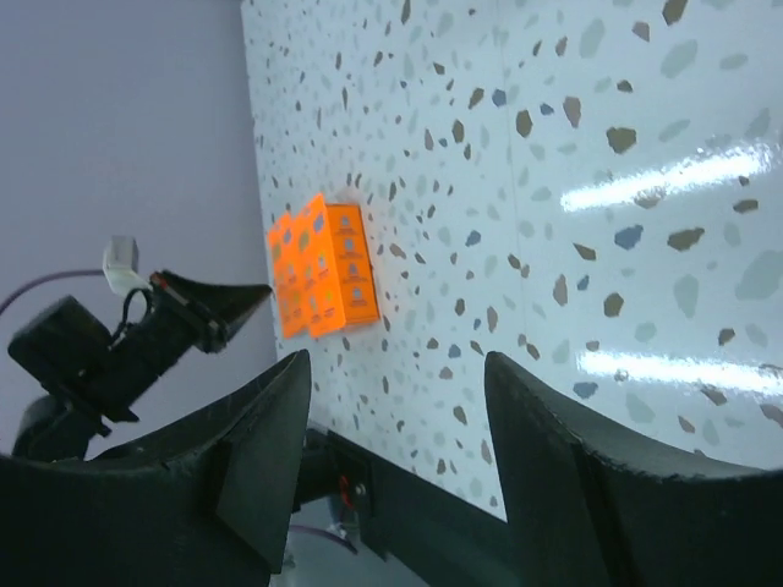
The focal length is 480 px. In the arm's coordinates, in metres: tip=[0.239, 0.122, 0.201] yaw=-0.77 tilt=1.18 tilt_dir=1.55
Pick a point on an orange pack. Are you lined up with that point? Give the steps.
Orange pack: pixel (338, 292)
Spot straight below the gripper: (708, 310)
Gap right in the picture ≈ -0.345 m
Gap up in the picture ≈ -0.021 m (as if seen from straight overhead; perspective puts the point's pixel above the landing spot)
Picture right, in the arm's axes = (cos(yaw), sin(yaw)) = (cos(-0.77), sin(-0.77)) = (0.718, -0.696)
Picture up, in the arm's axes = (-sin(yaw), cos(yaw)) = (0.696, 0.718)
Move = gap right * picture right + gap up * picture up = -0.345 * (0.718, -0.696) + (-0.021) * (0.696, 0.718) = (-0.262, 0.225) m
New position = tip + move = (0.239, 0.122) + (-0.262, 0.225) = (-0.023, 0.347) m
Length of the move = sqrt((-0.262)^2 + 0.225^2) = 0.345 m
Lined up (within 0.02 m)? 0.345 >= 0.02, so no
